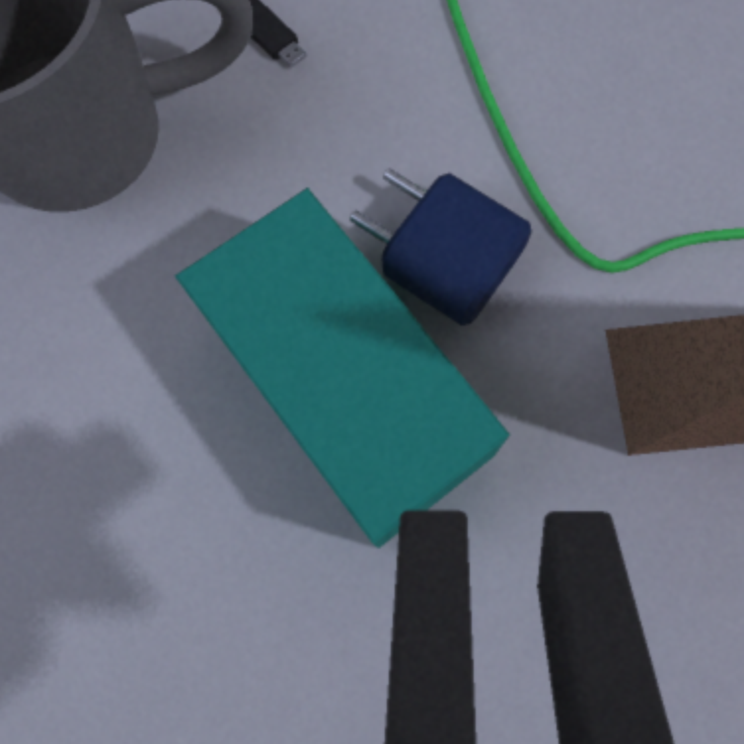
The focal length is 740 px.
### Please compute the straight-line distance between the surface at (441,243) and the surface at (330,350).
55 millimetres.

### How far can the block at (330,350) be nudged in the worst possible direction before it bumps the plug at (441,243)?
8 millimetres.

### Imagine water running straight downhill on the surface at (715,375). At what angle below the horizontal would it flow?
90°.

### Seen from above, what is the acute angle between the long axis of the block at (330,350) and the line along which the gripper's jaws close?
51°.

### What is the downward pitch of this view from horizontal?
75°.

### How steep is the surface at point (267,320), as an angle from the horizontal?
0°.

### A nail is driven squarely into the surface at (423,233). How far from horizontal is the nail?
90°.

